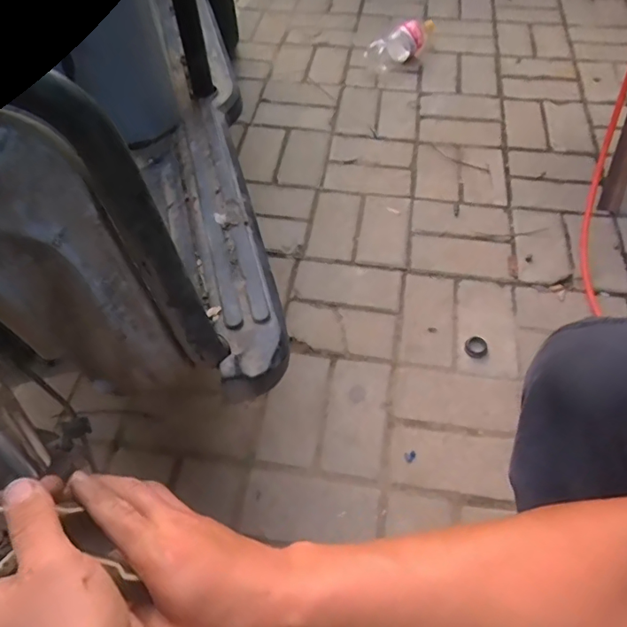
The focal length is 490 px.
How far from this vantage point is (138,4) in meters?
0.625

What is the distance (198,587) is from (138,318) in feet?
0.699

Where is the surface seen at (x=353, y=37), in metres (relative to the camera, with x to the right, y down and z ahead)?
(0.114, -0.779, 1.393)

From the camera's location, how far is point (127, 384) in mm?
448

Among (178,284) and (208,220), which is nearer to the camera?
(178,284)

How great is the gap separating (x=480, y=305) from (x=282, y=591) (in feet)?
2.250

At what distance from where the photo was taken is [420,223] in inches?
39.47

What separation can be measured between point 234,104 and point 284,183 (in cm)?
25.0

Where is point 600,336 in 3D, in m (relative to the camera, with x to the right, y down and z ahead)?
(0.201, 0.016, 0.346)

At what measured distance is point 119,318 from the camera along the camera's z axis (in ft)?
1.305

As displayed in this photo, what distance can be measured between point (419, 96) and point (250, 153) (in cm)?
47.4

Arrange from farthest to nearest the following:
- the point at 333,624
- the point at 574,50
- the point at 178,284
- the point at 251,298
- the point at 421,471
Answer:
the point at 574,50 > the point at 421,471 > the point at 251,298 > the point at 178,284 > the point at 333,624

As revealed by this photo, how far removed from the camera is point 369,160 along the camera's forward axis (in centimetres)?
108.4

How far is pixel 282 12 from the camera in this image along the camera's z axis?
1450mm

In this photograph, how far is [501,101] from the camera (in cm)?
118.5

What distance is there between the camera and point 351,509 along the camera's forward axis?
68.4 centimetres

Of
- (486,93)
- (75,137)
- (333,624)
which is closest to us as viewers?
(333,624)

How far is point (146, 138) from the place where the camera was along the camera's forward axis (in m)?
0.732

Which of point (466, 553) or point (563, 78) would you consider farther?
point (563, 78)

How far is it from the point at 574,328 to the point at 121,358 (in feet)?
1.195

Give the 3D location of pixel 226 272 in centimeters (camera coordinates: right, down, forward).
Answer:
(-10.2, -4.8, 57.9)

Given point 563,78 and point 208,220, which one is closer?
point 208,220

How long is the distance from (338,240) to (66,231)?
2.134ft
